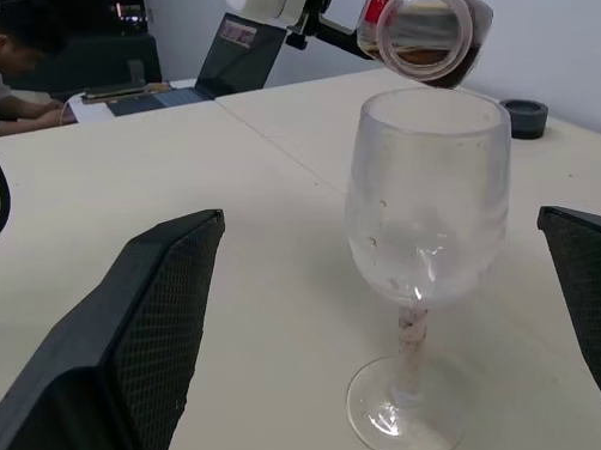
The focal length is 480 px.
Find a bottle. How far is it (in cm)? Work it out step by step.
Position in the image: (422, 26)
Opposite edges: (368, 0), (478, 56)
Apparent span = sqrt((478 - 368)**2 + (56 - 0)**2) = 123 px
Actual span ~ 5.5 cm
Distance = focal length * actual span / apparent span = 480 * 5.5 / 123 = 21.5 cm
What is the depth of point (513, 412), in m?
0.266
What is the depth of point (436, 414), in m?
0.264
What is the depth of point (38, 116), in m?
1.047
